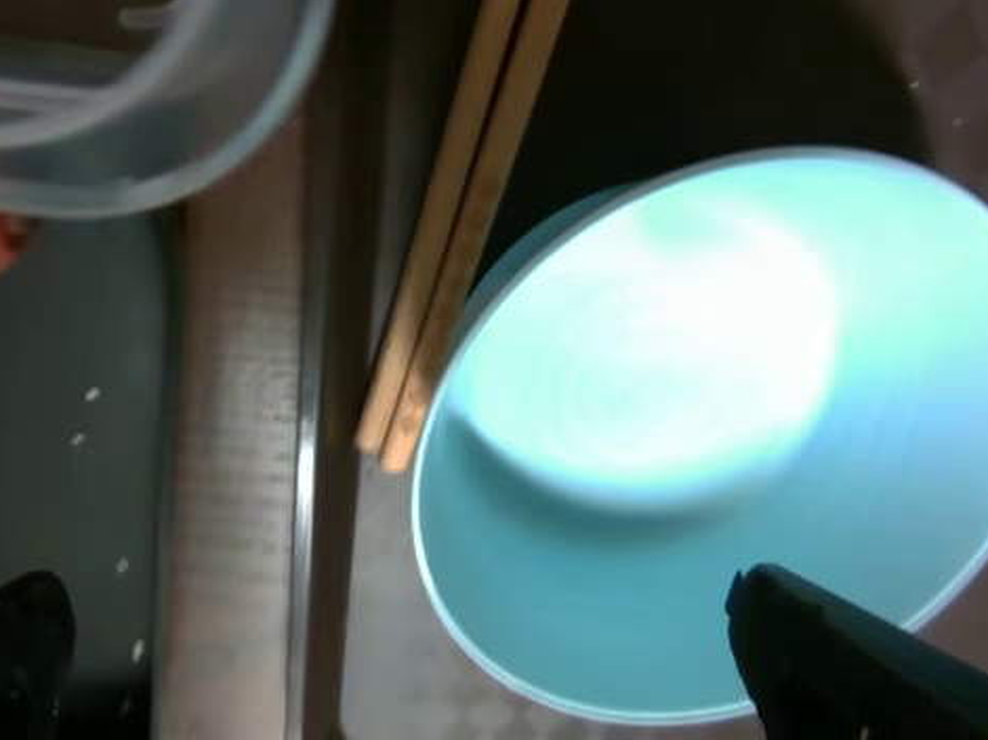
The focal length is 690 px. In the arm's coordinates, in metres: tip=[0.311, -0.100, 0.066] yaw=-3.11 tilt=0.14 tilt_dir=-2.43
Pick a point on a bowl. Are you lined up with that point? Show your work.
Bowl: pixel (749, 385)
Where the gripper would land: (366, 401)
Error right in the picture ≈ 0.095 m
Error up in the picture ≈ 0.000 m
Picture right, in the arm's axes = (cos(yaw), sin(yaw)) = (cos(-3.11), sin(-3.11)) = (-1.000, -0.032)
Picture up, in the arm's axes = (-sin(yaw), cos(yaw)) = (0.032, -1.000)
Move = error right × picture right + error up × picture up = 0.095 × (-1.000, -0.032) + 0.000 × (0.032, -1.000) = (-0.095, -0.003) m
New position = tip + move = (0.311, -0.100) + (-0.095, -0.003) = (0.216, -0.103) m
Distance to move = √((-0.095)² + (-0.003)²) = 0.095 m
Lined up (within 0.02 m)? 0.095 ≥ 0.02, so no
